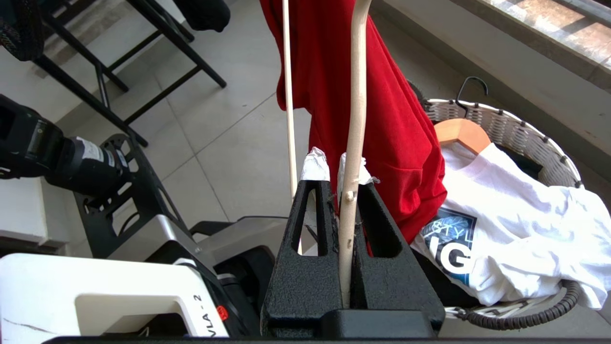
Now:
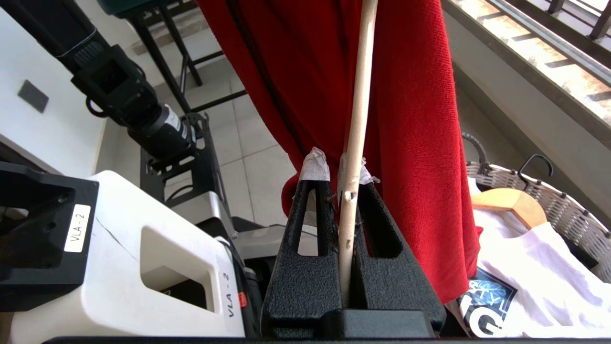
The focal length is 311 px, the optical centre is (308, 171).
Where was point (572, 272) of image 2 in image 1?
[521, 186]
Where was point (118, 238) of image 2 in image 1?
[42, 326]
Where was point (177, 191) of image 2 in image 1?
[127, 221]
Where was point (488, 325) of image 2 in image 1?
[457, 258]
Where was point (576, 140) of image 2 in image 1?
[505, 48]
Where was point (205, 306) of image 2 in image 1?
[187, 331]
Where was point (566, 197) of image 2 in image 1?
[503, 113]
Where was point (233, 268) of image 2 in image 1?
[205, 285]
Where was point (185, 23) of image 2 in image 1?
[83, 28]
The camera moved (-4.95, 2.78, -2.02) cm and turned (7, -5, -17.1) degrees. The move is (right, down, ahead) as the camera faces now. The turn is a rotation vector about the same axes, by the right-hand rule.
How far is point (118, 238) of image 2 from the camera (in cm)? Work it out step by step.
Same point in image 1: (42, 326)
Lens distortion: small
Corrected for the turn = (42, 326) rotated by (-7, 5, 17.1) degrees = (36, 280)
Disparity in x = 36 - 118 = -82 px
Pixels from centre = 36 - 308 = -272 px
Depth = (focal length * move right - pixels from centre * move ahead) / disparity = (311 * (-4.95) - (-272) * (-2.02)) / (-82) = (-1539.45 - 549.44) / (-82) = -2088.89 / (-82) = 25.5 cm
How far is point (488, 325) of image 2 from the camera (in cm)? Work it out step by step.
Same point in image 1: (457, 258)
Lens distortion: small
Corrected for the turn = (457, 258) rotated by (-7, 5, 17.1) degrees = (459, 354)
Disparity in x = 459 - 488 = -29 px
Pixels from centre = 459 - 308 = 151 px
Depth = (focal length * move right - pixels from centre * move ahead) / disparity = (311 * (-4.95) - 151 * (-2.02)) / (-29) = (-1539.45 - (-305.02)) / (-29) = -1234.43 / (-29) = 42.6 cm
